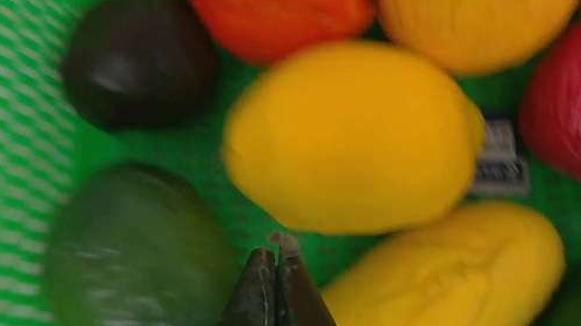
Query: Scrolling through this picture from its lower end, which of the near-black fruit at pixel (137, 58) or the yellow lemon do you come across first?
Result: The yellow lemon.
Query: Suppose the long yellow fruit at pixel (444, 298) is dragged straight away from the yellow lemon. Which way does it move in the camera's view, right or left?
Result: Right.
Query: Scanning the photo from top to bottom, do you reach the yellow lemon after the long yellow fruit at pixel (444, 298)?
Result: No.
Query: In the camera's view, should the gripper head left or right to get from the yellow lemon to the long yellow fruit at pixel (444, 298)?
Result: Right.
Query: If a curtain were drawn across the photo starting from the left edge, would the dark green fruit at pixel (137, 271) be hidden before the centre is?
Result: Yes.
Query: If the photo were rotated a quarter turn clockwise, would the near-black fruit at pixel (137, 58) end up nearer the top or bottom?
Result: Top.
